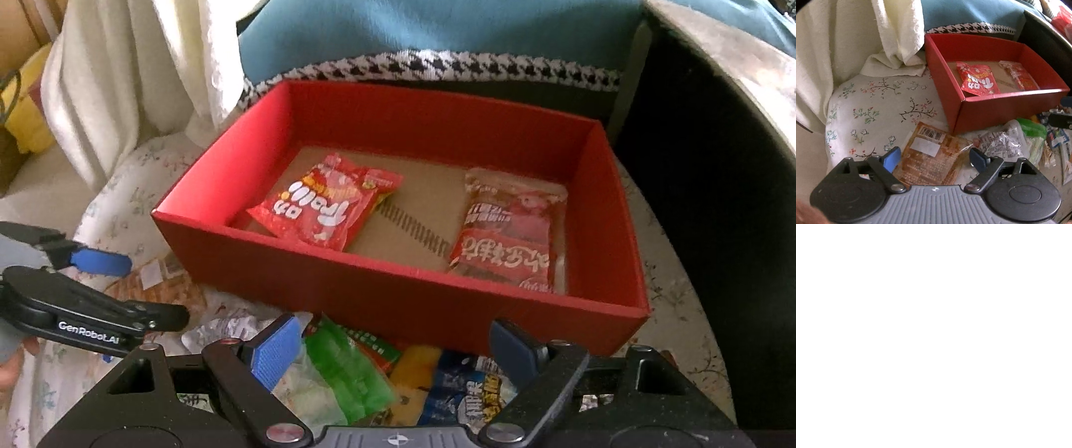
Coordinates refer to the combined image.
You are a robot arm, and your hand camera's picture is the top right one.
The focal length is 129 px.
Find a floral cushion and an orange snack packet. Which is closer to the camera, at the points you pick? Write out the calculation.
Floral cushion: pixel (873, 103), depth: about 19.7 cm
Orange snack packet: pixel (928, 154), depth: about 16.3 cm
Comparison: 16.3 < 19.7
Closer: orange snack packet
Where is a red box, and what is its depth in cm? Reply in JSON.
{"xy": [1011, 110], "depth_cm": 15.1}
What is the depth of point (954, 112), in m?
0.139
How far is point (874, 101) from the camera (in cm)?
19.9
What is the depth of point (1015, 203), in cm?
4.1
